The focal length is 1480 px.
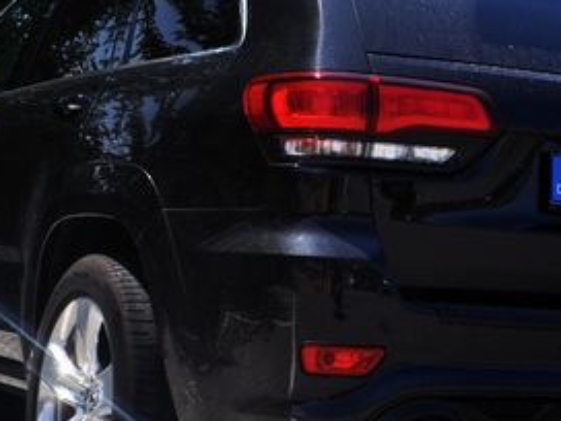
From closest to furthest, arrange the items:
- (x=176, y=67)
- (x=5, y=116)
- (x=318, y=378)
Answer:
(x=318, y=378), (x=176, y=67), (x=5, y=116)

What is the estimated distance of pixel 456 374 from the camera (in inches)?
139

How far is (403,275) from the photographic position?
354cm

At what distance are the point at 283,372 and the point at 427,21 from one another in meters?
0.98

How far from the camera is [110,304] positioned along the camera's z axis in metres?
4.12

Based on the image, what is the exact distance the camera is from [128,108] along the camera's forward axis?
4334 millimetres

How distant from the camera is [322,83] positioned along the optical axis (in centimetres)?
358

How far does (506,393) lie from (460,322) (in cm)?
21

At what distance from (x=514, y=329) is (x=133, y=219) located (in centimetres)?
114

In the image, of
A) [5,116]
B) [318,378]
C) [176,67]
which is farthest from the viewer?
[5,116]

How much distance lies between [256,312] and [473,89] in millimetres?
768

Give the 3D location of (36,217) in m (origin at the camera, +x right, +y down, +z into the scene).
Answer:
(-0.78, 0.02, 4.76)

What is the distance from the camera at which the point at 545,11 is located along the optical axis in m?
3.99

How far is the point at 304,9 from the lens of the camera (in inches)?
149

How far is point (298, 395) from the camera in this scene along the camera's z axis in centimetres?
351

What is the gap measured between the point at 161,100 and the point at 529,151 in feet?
3.54

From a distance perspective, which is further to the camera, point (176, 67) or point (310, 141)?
point (176, 67)

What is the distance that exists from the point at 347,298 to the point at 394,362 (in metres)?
0.19

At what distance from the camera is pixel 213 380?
12.2 feet

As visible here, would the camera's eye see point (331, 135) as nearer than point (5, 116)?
Yes

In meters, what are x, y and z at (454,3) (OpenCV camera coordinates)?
(0.46, -0.55, 3.86)

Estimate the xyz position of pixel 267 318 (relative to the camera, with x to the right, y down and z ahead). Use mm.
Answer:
(-32, 260, 3561)

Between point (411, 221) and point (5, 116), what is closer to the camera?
point (411, 221)
